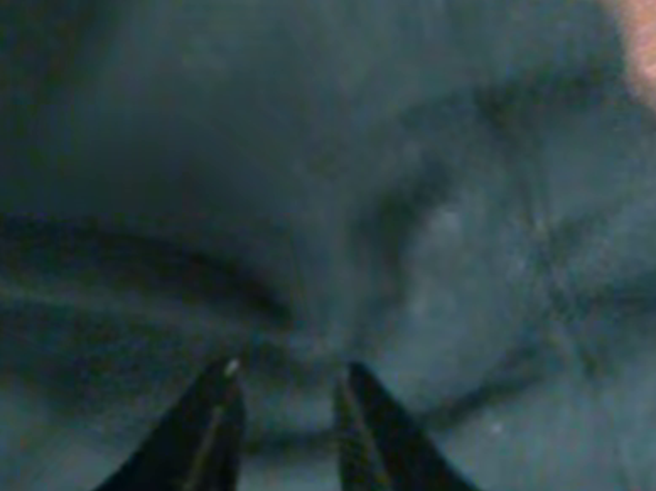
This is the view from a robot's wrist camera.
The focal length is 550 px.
end effector centering move for the dark cloth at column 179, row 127: Left by 26mm, up by 29mm.
